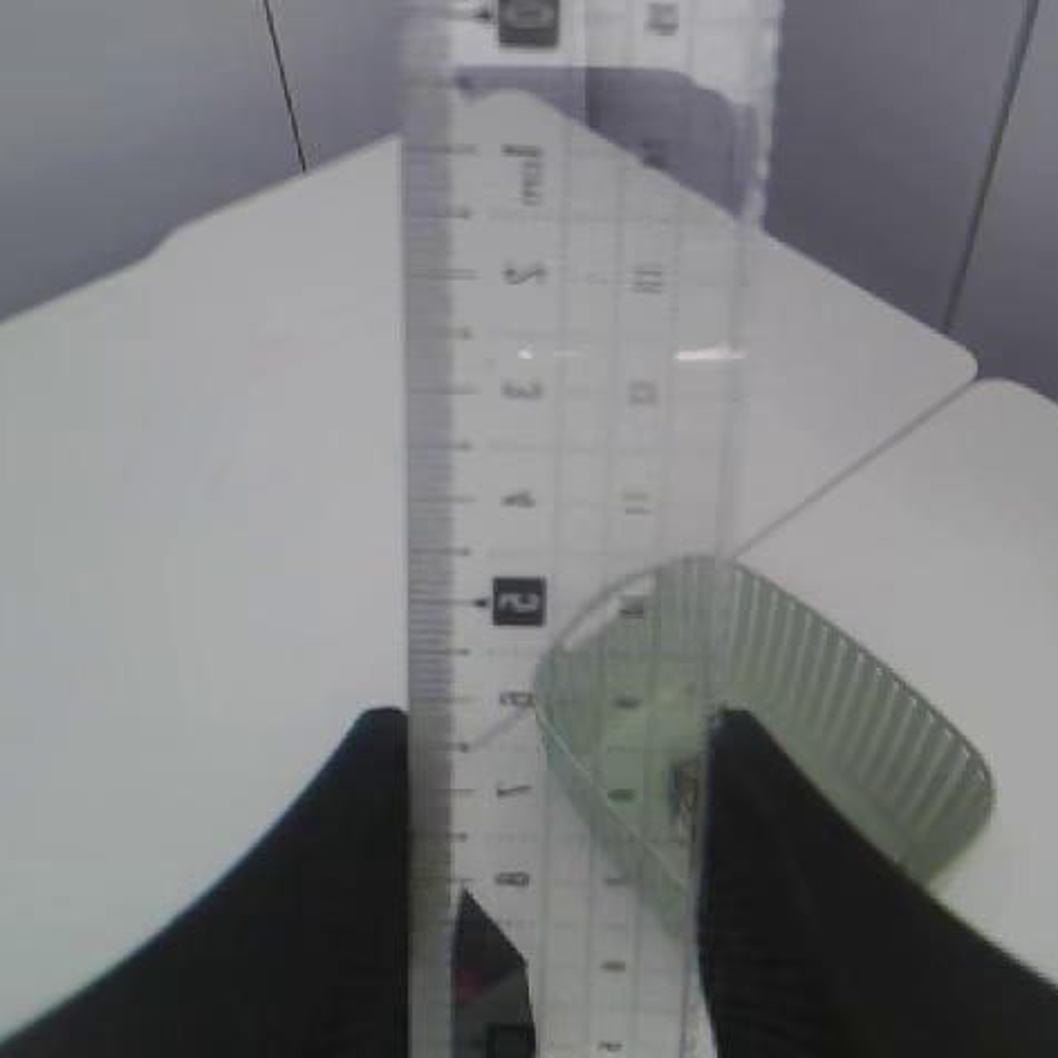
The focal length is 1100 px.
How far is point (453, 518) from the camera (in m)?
0.109
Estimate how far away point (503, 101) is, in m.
0.100
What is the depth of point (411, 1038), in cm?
12.2
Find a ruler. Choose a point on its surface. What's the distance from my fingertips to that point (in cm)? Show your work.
Where the fingertips would meet: pixel (558, 792), depth ≈ 12.0 cm
Ruler: pixel (583, 180), depth ≈ 10.1 cm
Ahead = object depth - fingertip depth = 10.1 - 12.0 = -1.9 cm
Right of the fingertips ≈ 0.2 cm
Down from the fingertips ≈ -6.1 cm
Straight-line distance = sqrt(ahead^2 + right^2 + down^2) = sqrt((-1.9)^2 + 0.2^2 + (-6.1)^2) = 6.4 cm
